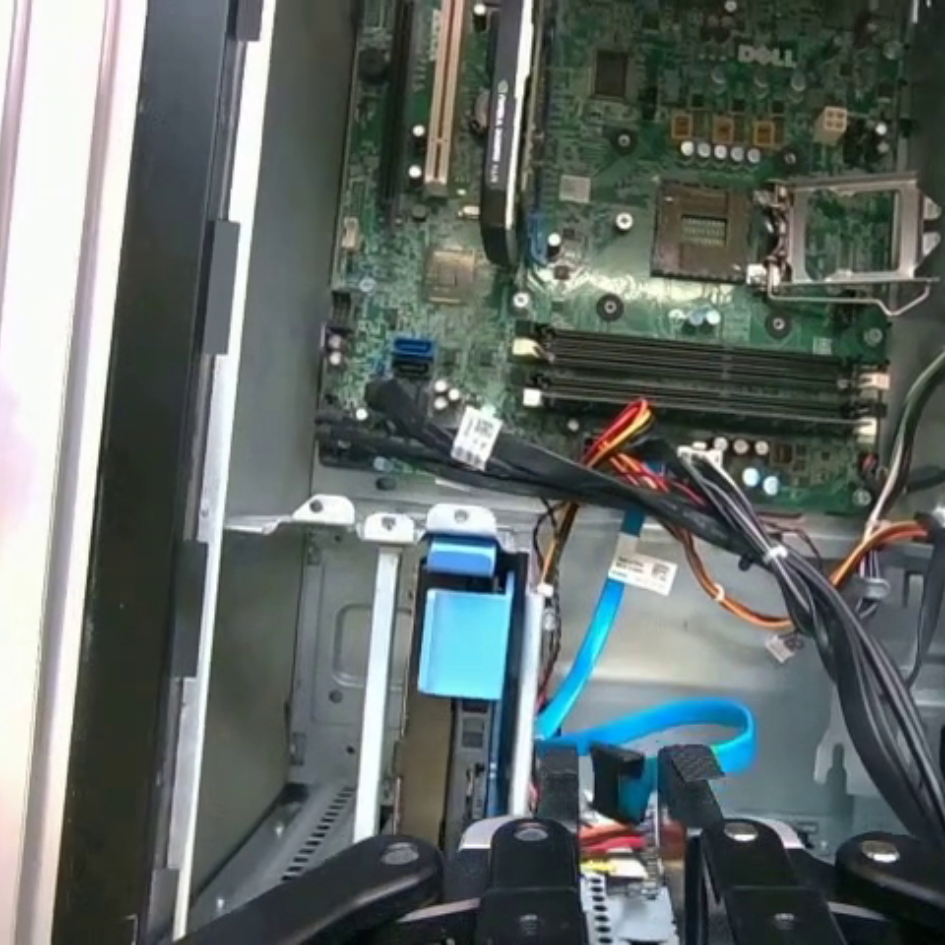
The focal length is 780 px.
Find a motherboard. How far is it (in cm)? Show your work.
Location: (613, 201)
Endpoints: (341, 200), (914, 265)
Span in pixels = sqrt((914 - 341)^2 + (265 - 200)^2) = 577 px
Real span: about 24.6 cm
Distance = focal length * real span / span in pixels = 780 * 24.6 / 577 = 33.3 cm
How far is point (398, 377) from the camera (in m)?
0.333
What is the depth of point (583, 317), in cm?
34.2
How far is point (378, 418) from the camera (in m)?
0.326
